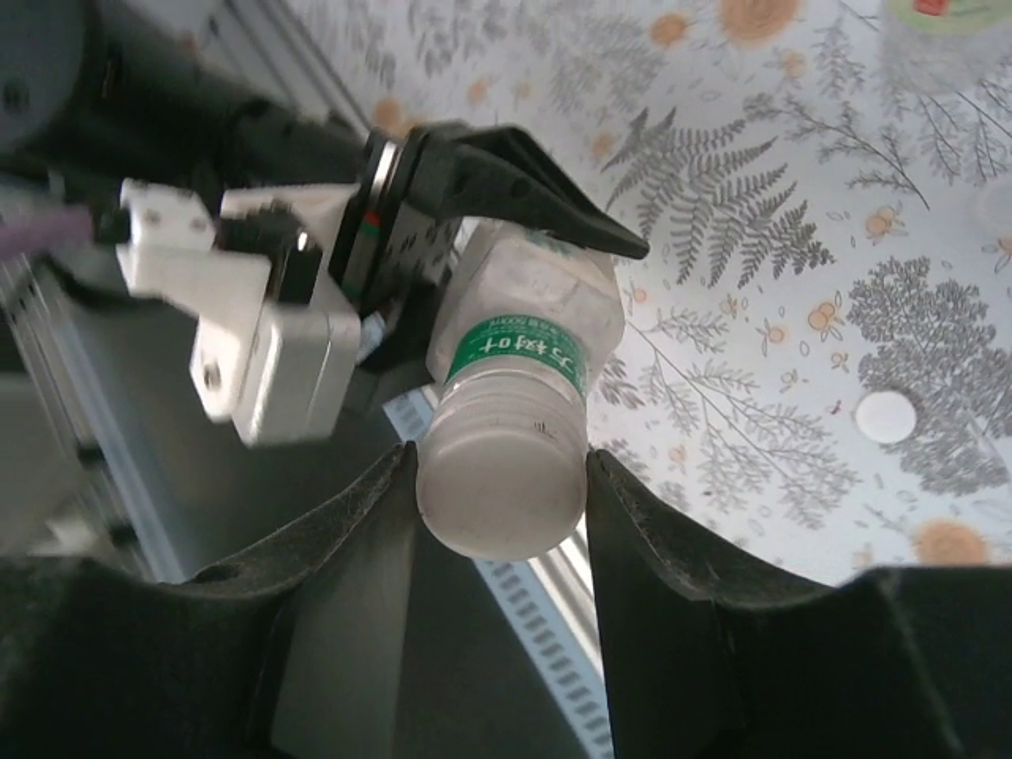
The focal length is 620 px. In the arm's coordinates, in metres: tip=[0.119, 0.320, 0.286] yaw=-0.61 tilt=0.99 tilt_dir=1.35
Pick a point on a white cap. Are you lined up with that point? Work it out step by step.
White cap: at (498, 494)
Going straight down, the gripper lands at: (501, 456)
Gap right in the picture ≈ 0.005 m
Gap up in the picture ≈ -0.007 m
Picture right, in the arm's axes = (cos(yaw), sin(yaw)) = (cos(-0.61), sin(-0.61)) = (0.820, -0.573)
Picture up, in the arm's axes = (-sin(yaw), cos(yaw)) = (0.573, 0.820)
Move = gap right × picture right + gap up × picture up = 0.005 × (0.820, -0.573) + (-0.007) × (0.573, 0.820) = (0.000, -0.009) m
Goal = tip + move = (0.119, 0.320) + (0.000, -0.009) = (0.119, 0.311) m
Distance to move = √(0.000² + (-0.009)²) = 0.009 m
Lined up (within 0.02 m)? 0.009 < 0.02, so yes
